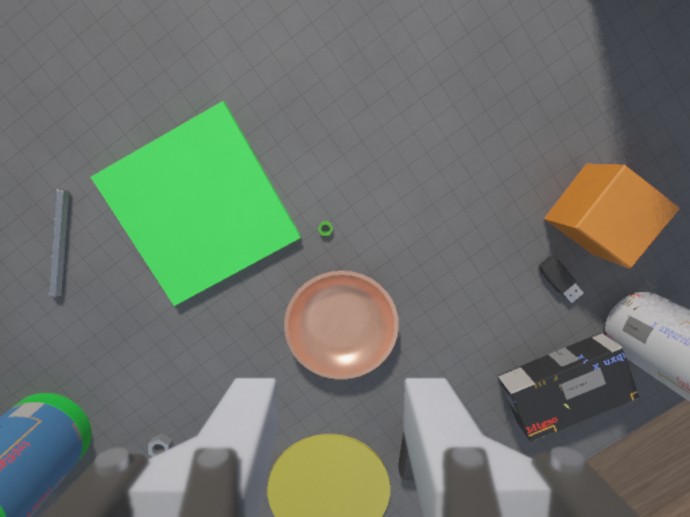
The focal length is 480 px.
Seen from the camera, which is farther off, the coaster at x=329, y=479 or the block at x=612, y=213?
The coaster is further away.

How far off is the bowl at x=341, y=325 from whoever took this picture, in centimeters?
Roughly 36.6 cm from the viewpoint.

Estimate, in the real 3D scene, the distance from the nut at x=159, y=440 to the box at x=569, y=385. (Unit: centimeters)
approx 31.8 cm

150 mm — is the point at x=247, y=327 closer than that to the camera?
no

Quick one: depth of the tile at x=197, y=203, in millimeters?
Roughly 340 mm.

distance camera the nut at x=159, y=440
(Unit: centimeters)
The depth is 37.8 cm.

